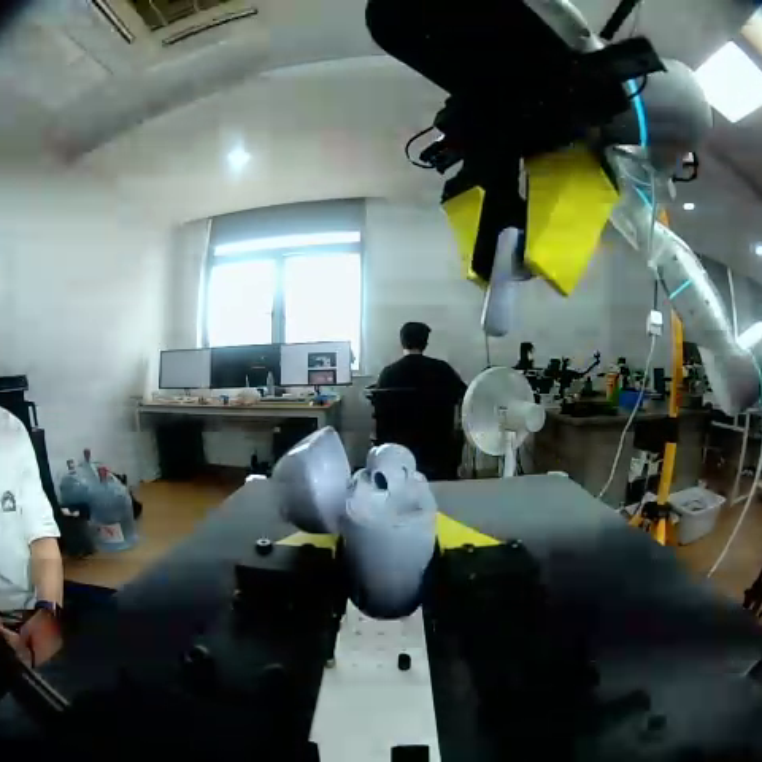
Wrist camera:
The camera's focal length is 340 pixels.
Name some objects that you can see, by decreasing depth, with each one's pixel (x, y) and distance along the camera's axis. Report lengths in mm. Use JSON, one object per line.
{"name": "computer monitor", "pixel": [302, 364], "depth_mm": 2484}
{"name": "computer monitor", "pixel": [235, 367], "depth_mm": 2458}
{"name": "computer monitor", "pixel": [178, 369], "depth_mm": 2438}
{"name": "office desk", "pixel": [329, 413], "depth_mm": 2154}
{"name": "black office chair", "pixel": [416, 419], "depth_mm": 1851}
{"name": "office desk", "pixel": [583, 448], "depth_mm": 1334}
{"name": "white electric fan", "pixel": [499, 408], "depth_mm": 1157}

